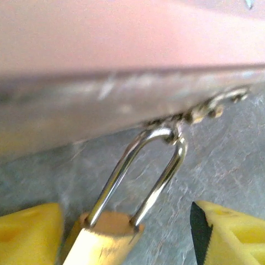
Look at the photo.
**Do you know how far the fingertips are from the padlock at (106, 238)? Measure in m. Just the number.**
0.013

